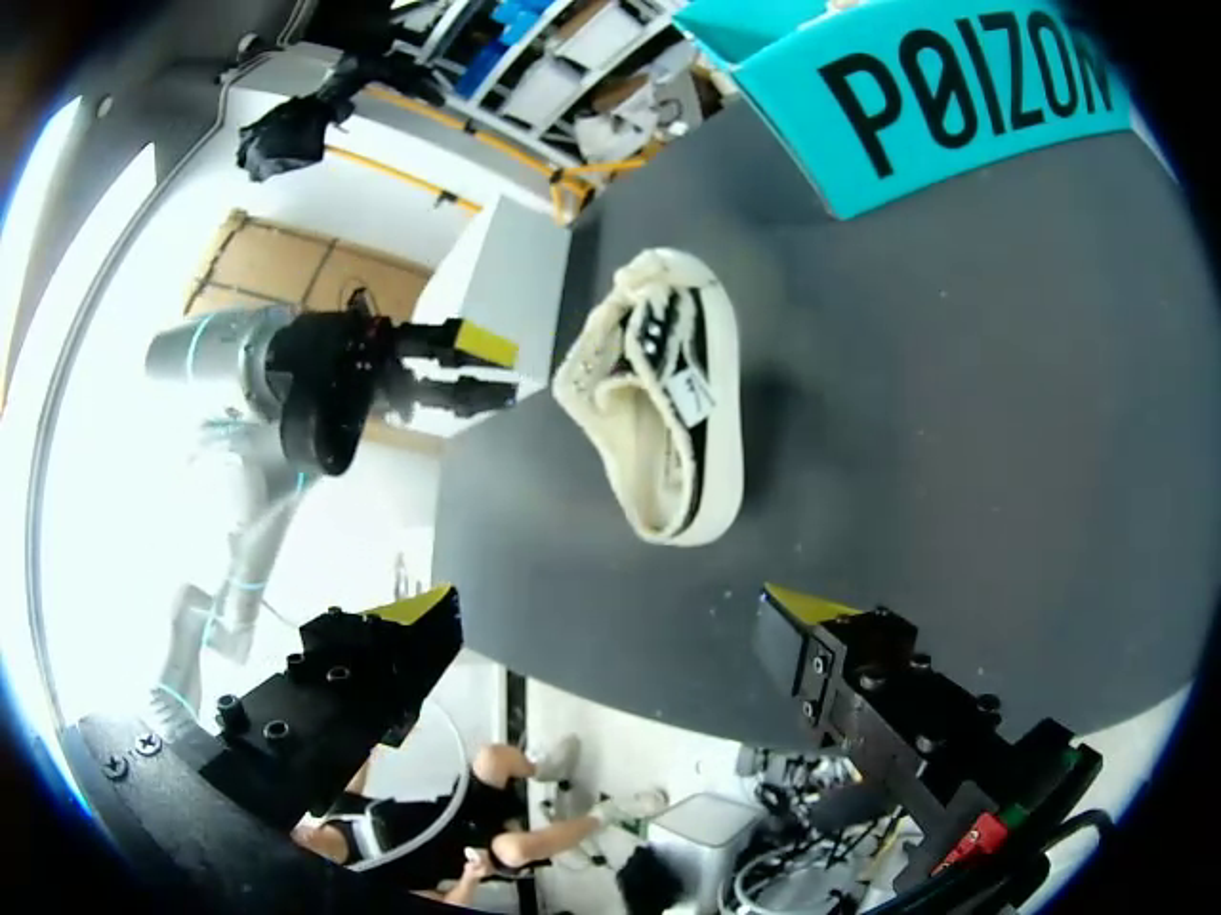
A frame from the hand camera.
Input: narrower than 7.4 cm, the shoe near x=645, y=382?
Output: no
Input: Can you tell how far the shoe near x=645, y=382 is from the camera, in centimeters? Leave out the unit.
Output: 24.0
